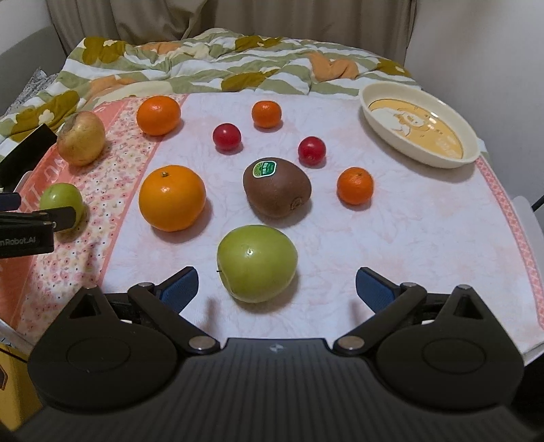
Subtracting the depth of point [194, 180] from that of point [425, 123] gives 140 millimeters.
Point [350, 83] is at a depth of 809 millimeters.
Comparing point [290, 249] with point [457, 77], the nearer to the camera is point [290, 249].
As far as I can tell, point [287, 104] is 348 millimeters from the camera.
As the crow flies, point [457, 77] to point [425, 123] is 777 millimeters.
Looking through the camera, point [245, 34] is about 1207 millimeters away.
